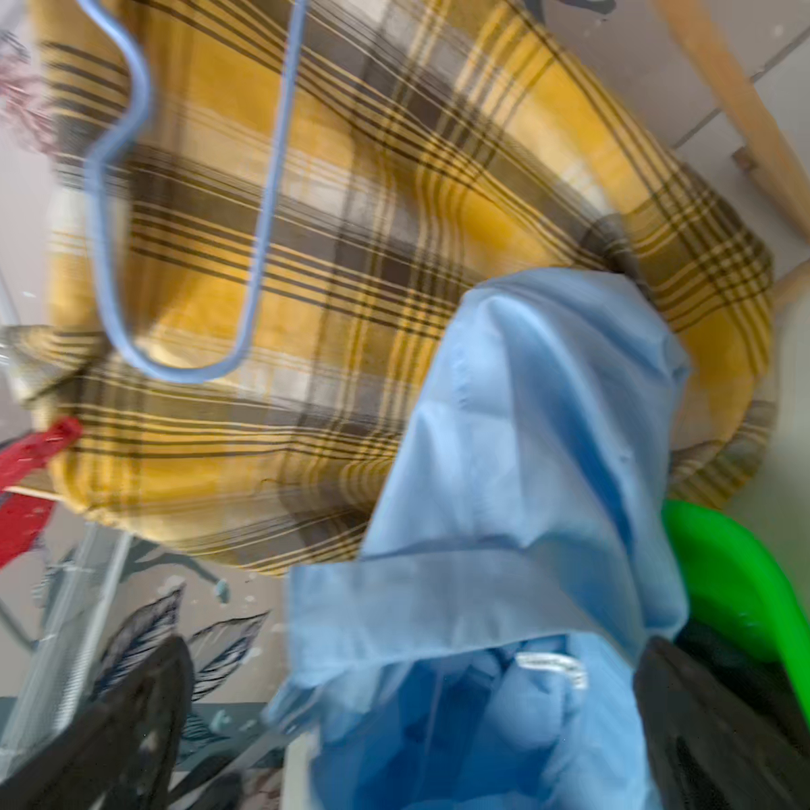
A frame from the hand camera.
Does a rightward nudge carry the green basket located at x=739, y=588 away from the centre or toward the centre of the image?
Away from the centre
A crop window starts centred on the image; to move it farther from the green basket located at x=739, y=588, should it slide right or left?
Left
